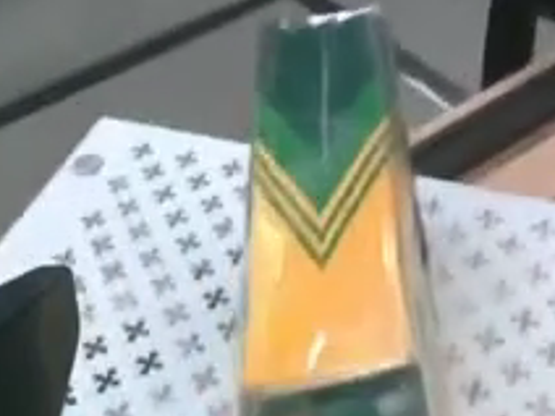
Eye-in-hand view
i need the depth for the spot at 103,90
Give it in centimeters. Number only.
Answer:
201.5
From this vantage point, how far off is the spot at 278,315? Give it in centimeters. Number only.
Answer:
13.4
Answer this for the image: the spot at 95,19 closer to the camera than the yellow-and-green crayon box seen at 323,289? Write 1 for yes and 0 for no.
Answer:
0
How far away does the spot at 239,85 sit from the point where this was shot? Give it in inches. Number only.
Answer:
77.5
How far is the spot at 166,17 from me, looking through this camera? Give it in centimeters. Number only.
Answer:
221.2
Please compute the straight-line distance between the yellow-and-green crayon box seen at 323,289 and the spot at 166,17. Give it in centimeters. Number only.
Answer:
216.0
